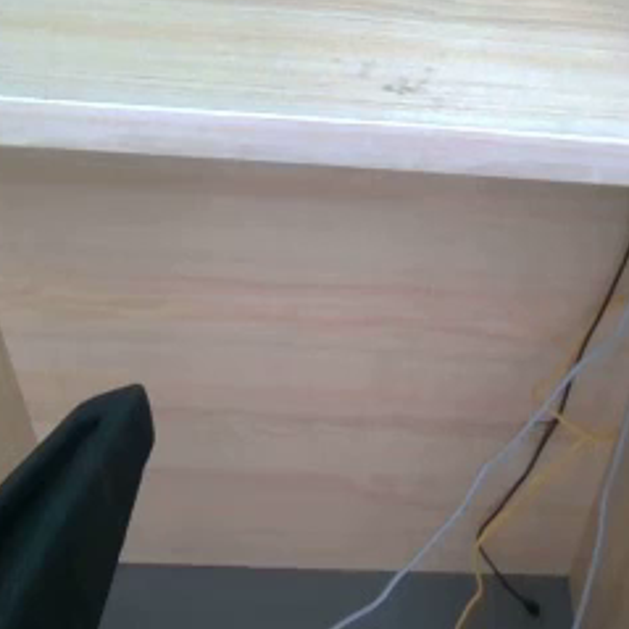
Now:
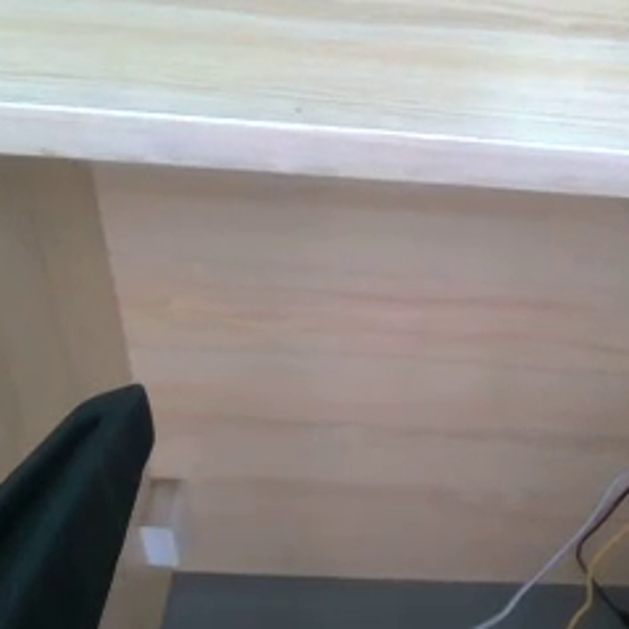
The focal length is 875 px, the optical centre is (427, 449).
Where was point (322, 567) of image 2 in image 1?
[226, 555]
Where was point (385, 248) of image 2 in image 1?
[242, 233]
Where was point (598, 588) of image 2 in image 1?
[500, 576]
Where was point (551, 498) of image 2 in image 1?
[444, 486]
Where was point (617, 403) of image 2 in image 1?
[497, 389]
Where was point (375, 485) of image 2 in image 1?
[266, 472]
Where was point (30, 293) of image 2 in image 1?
out of view
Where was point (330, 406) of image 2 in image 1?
[210, 393]
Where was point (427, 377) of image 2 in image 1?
[303, 363]
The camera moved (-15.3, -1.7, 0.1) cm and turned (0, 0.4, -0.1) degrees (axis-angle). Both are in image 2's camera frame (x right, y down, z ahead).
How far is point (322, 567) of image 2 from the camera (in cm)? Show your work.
In image 1: (226, 555)
Lens distortion: small
With the camera's turn undone = (226, 555) rotated by (0, -0.4, 0.1) degrees = (219, 555)
Disparity in x = 219 − 322 = -103 px
Pixels from centre = 219 − 427 = -208 px
Depth = (focal length × move right − pixels from centre × move ahead) ÷ disparity = (875 × (-15.3) − (-208) × 0.1) ÷ (-103) = (-13387.5 − (-20.8)) ÷ (-103) = -13366.7 ÷ (-103) = 129.8 cm
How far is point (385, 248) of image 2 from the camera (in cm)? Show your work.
In image 1: (242, 233)
Lens distortion: small
With the camera's turn undone = (242, 233) rotated by (0, -0.4, 0.1) degrees = (236, 232)
Disparity in x = 236 − 385 = -149 px
Pixels from centre = 236 − 427 = -191 px
Depth = (focal length × move right − pixels from centre × move ahead) ÷ disparity = (875 × (-15.3) − (-191) × 0.1) ÷ (-149) = (-13387.5 − (-19.1)) ÷ (-149) = -13368.4 ÷ (-149) = 89.7 cm
